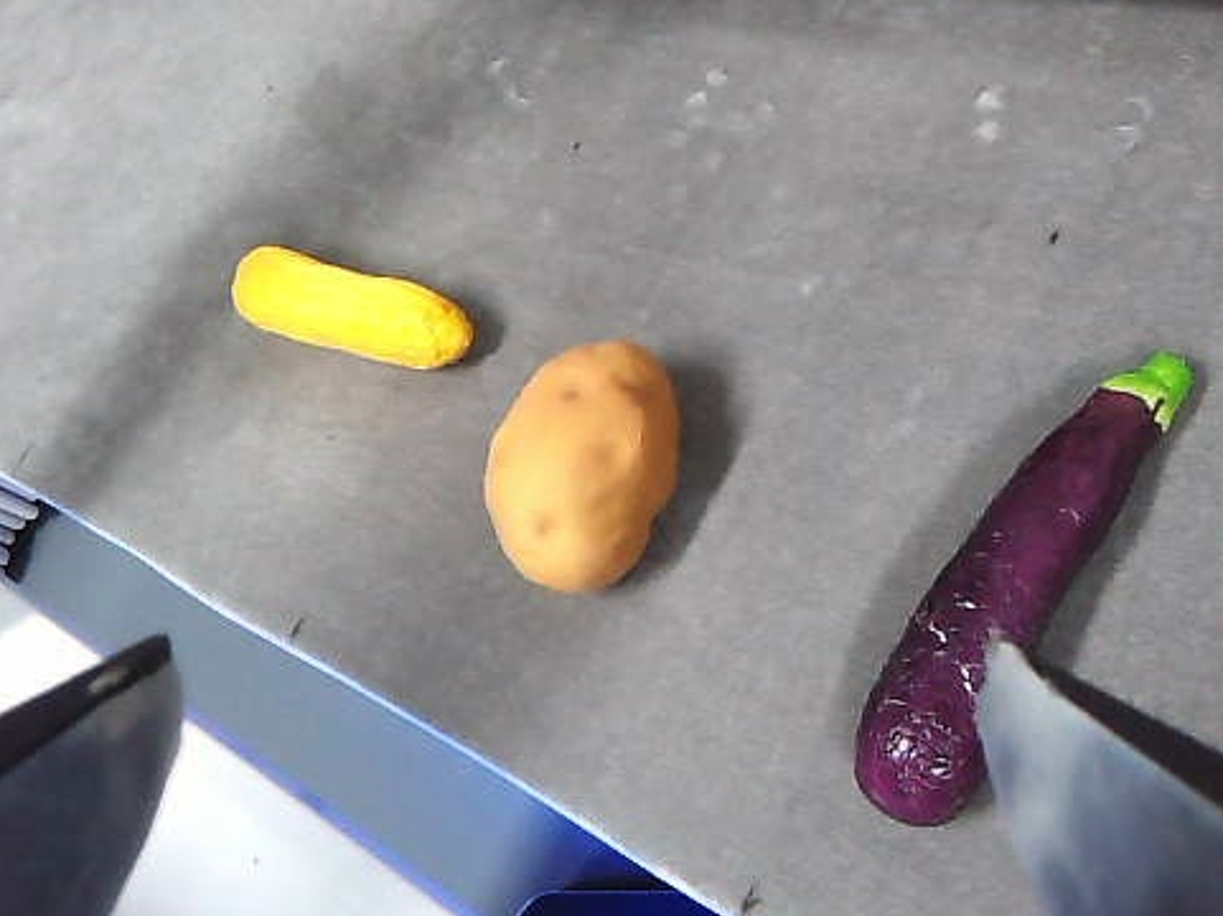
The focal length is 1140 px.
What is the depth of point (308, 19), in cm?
64.9
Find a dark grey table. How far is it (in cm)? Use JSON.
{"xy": [260, 64], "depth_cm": 65.3}
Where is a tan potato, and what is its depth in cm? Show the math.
Position in the image: (580, 466)
Endpoints: (527, 577), (641, 347)
Size in the image = √((641 - 527)² + (577 - 347)²) = 257 px
True size ≈ 9.1 cm
Depth = focal length · true size / size in the image = 1140 · 9.1 / 257 = 40.4 cm
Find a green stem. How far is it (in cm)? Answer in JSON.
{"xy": [1158, 380], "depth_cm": 34.9}
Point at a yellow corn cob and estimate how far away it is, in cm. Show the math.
Position in the image: (354, 306)
Endpoints: (342, 350), (362, 274)
Size in the image = √((362 - 342)² + (350 - 274)²) = 79 px
True size ≈ 3.5 cm
Depth = focal length · true size / size in the image = 1140 · 3.5 / 79 = 50.5 cm
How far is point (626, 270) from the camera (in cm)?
48.0
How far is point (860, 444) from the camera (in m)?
0.40
